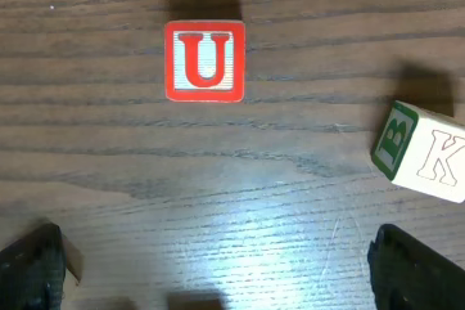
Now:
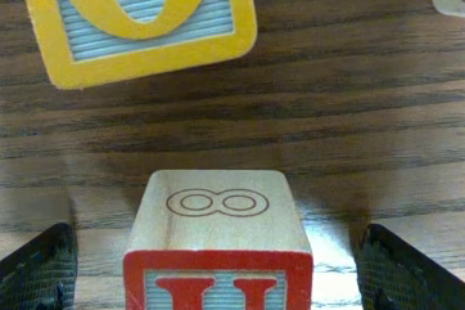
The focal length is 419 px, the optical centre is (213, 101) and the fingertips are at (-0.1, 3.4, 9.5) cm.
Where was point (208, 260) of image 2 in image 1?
[200, 26]
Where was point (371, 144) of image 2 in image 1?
[287, 7]
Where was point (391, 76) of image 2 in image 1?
out of view
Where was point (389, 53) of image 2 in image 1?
out of view
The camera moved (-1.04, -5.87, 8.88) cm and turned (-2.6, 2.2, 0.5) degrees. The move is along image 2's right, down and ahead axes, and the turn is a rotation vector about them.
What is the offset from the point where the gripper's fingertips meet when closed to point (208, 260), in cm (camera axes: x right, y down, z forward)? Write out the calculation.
Same point in image 1: (200, 26)
Lens distortion: small
Corrected for the turn = (200, 26) rotated by (2.6, -2.2, -0.5) degrees = (183, 6)
Disparity in y = 6 - 260 = -254 px
Pixels from centre = 6 - 101 = -95 px
Depth = (focal length * move down - pixels from centre * move ahead) / disparity = (419 * (-5.87) - (-95) * 8.88) / (-254) = (-2459.53 - (-843.6)) / (-254) = -1615.93 / (-254) = 6.4 cm
Right of the camera = (x - centre x) * depth / focal length = (208 - 213) * 6.4 / 419 = -0.1 cm
Down from the camera = (y - centre y) * depth / focal length = (260 - 101) * 6.4 / 419 = 2.4 cm
From the fingertips = (right, down, depth) - fingertips = (-0.1, 2.4, 6.4) - (-0.1, 3.4, 9.5) = (0.0, -1.0, -3.1) cm
Between the fingers? no
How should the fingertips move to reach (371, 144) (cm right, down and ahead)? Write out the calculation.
Same point in image 1: (287, 7)
Lens distortion: small
Corrected for the turn = (287, 7) rotated by (2.6, -2.2, -0.5) degrees = (270, -13)
Disparity in y = -13 - 144 = -157 px
Pixels from centre = -13 - 101 = -114 px
Depth = (focal length * move down - pixels from centre * move ahead) / disparity = (419 * (-5.87) - (-114) * 8.88) / (-157) = (-2459.53 - (-1012.32)) / (-157) = -1447.21 / (-157) = 9.2 cm
Right of the camera = (x - centre x) * depth / focal length = (371 - 213) * 9.2 / 419 = 3.5 cm
Down from the camera = (y - centre y) * depth / focal length = (144 - 101) * 9.2 / 419 = 0.9 cm
From the fingertips = (right, down, depth) - fingertips = (3.5, 0.9, 9.2) - (-0.1, 3.4, 9.5) = (3.6, -2.5, -0.3) cm
Between the fingers? no
